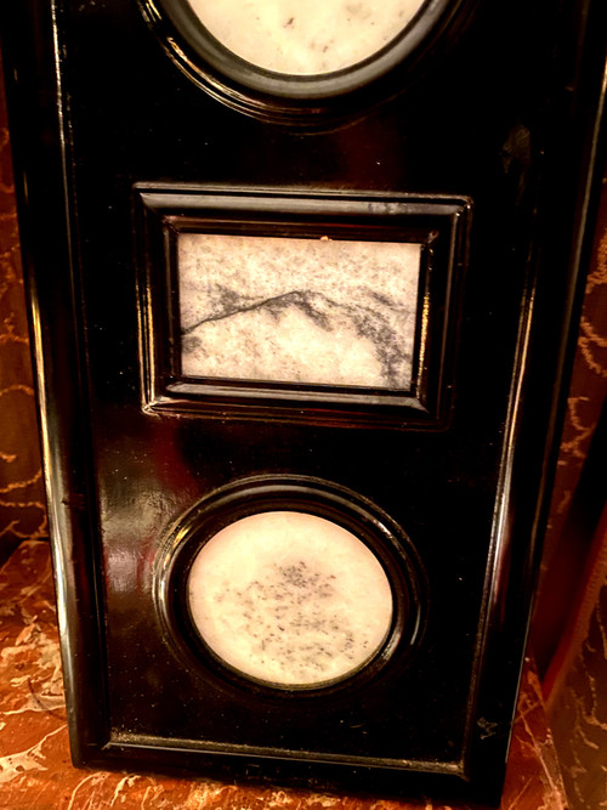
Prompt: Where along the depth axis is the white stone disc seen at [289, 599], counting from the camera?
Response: 57.2cm

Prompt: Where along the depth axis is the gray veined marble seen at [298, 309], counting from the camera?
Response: 50.9cm

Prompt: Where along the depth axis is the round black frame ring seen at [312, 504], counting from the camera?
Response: 54.4cm

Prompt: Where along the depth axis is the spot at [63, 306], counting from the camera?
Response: 51.8cm

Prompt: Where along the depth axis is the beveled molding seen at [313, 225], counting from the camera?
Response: 49.3cm

